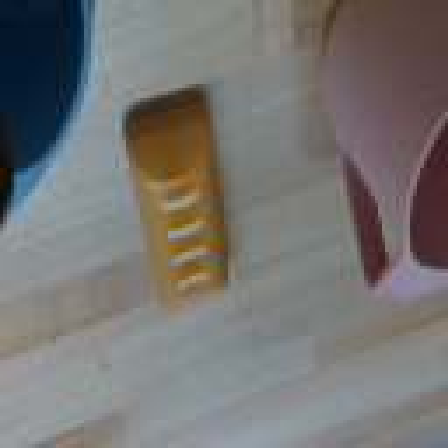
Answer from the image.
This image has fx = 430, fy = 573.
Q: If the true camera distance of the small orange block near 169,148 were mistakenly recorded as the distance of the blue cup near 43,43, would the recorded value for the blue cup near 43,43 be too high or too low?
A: Too high
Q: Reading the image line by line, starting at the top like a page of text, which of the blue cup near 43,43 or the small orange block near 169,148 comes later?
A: The small orange block
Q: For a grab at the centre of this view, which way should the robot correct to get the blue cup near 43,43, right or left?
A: Left
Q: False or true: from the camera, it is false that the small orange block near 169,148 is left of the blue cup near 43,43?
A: True
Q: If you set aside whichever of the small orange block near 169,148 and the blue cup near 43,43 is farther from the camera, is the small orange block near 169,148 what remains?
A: No
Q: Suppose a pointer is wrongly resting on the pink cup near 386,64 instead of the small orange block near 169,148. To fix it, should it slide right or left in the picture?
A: Left
